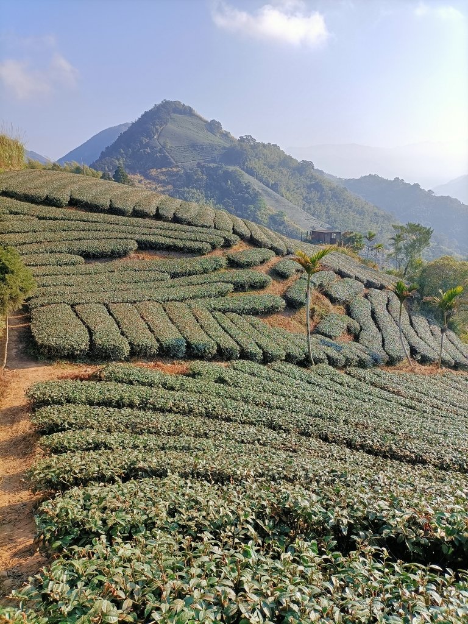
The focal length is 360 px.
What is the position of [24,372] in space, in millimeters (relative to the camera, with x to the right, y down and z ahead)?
(-6865, 1963, 11797)

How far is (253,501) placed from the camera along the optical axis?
4738mm

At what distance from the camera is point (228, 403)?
33.6 ft

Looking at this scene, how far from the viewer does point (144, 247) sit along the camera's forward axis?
2186 cm

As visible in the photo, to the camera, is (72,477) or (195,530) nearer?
(195,530)

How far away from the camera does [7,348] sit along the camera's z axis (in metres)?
13.0

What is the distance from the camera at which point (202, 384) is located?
1141 centimetres

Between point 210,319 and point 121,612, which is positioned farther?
point 210,319

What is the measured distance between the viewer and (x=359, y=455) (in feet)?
27.9

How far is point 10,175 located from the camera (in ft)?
83.8

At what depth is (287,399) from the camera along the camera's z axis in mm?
11344

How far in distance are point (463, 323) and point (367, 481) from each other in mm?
32432

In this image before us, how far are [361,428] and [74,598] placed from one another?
8787mm

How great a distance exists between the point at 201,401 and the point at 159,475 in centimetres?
380

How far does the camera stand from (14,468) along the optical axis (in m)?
7.47

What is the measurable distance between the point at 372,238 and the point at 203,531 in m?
48.1

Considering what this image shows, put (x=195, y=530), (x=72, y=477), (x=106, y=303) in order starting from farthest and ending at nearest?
(x=106, y=303) > (x=72, y=477) > (x=195, y=530)

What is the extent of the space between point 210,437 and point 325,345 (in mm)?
11387

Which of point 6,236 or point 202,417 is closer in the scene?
point 202,417

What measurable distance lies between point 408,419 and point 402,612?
9.67 meters

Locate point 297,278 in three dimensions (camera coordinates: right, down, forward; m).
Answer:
(4.20, -2.21, 24.03)

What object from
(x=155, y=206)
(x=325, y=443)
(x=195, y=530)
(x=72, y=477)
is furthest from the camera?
(x=155, y=206)

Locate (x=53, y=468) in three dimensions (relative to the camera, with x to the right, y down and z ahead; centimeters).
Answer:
(-301, 260, 600)
